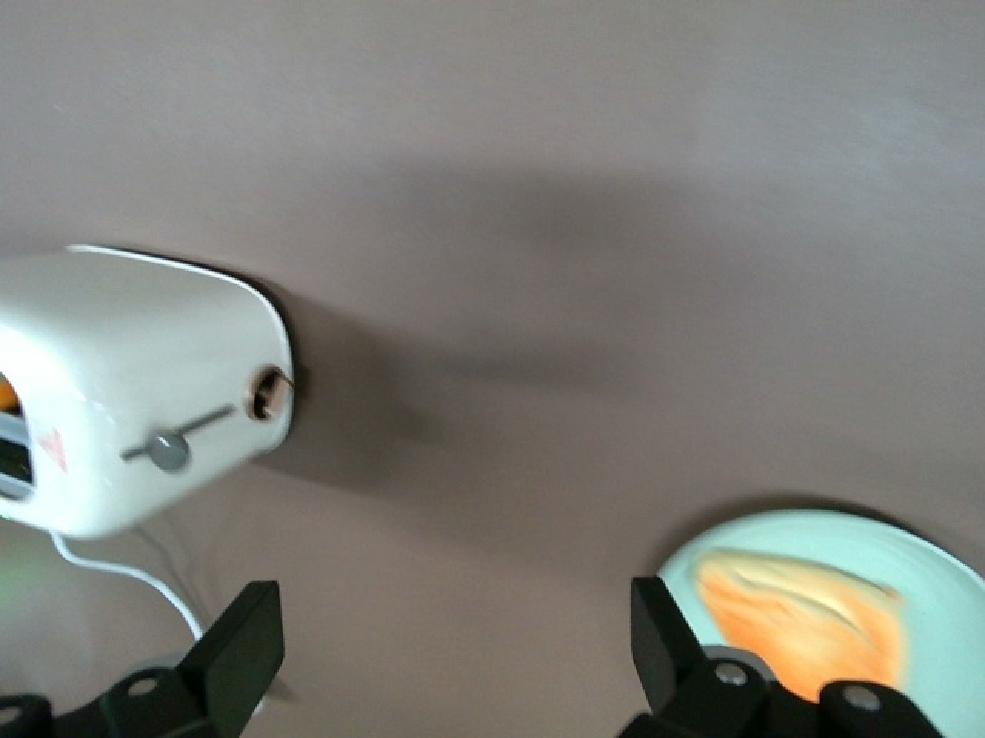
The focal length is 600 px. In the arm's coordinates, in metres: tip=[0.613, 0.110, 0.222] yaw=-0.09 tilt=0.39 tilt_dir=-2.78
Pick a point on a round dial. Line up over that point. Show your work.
Round dial: at (273, 394)
Spot straight below the gripper: (615, 352)
Gap right in the picture ≈ -0.222 m
Gap up in the picture ≈ -0.033 m
Picture right, in the arm's axes = (cos(yaw), sin(yaw)) = (cos(-0.09), sin(-0.09)) = (0.996, -0.090)
Picture up, in the arm's axes = (-sin(yaw), cos(yaw)) = (0.090, 0.996)
Move = gap right × picture right + gap up × picture up = -0.222 × (0.996, -0.090) + (-0.033) × (0.090, 0.996) = (-0.224, -0.013) m
Target = tip + move = (0.613, 0.110) + (-0.224, -0.013) = (0.389, 0.097) m
Length of the move = √((-0.224)² + (-0.013)²) = 0.224 m
Already lined up (within 0.02 m)? 0.224 ≥ 0.02, so no
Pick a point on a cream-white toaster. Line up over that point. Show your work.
Cream-white toaster: at (140, 362)
Spot straight below the gripper: (615, 352)
Gap right in the picture ≈ -0.233 m
Gap up in the picture ≈ 0.012 m
Picture right, in the arm's axes = (cos(yaw), sin(yaw)) = (cos(-0.09), sin(-0.09)) = (0.996, -0.090)
Picture up, in the arm's axes = (-sin(yaw), cos(yaw)) = (0.090, 0.996)
Move = gap right × picture right + gap up × picture up = -0.233 × (0.996, -0.090) + 0.012 × (0.090, 0.996) = (-0.231, 0.033) m
Target = tip + move = (0.613, 0.110) + (-0.231, 0.033) = (0.382, 0.143) m
Length of the move = √((-0.231)² + 0.033²) = 0.233 m
Already lined up (within 0.02 m)? 0.233 ≥ 0.02, so no
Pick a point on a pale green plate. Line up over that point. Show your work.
Pale green plate: at (924, 561)
Spot straight below the gripper: (615, 352)
Gap right in the picture ≈ 0.174 m
Gap up in the picture ≈ -0.106 m
Picture right, in the arm's axes = (cos(yaw), sin(yaw)) = (cos(-0.09), sin(-0.09)) = (0.996, -0.090)
Picture up, in the arm's axes = (-sin(yaw), cos(yaw)) = (0.090, 0.996)
Move = gap right × picture right + gap up × picture up = 0.174 × (0.996, -0.090) + (-0.106) × (0.090, 0.996) = (0.164, -0.121) m
Target = tip + move = (0.613, 0.110) + (0.164, -0.121) = (0.777, -0.011) m
Length of the move = √(0.164² + (-0.121)²) = 0.204 m
Already lined up (within 0.02 m)? 0.204 ≥ 0.02, so no
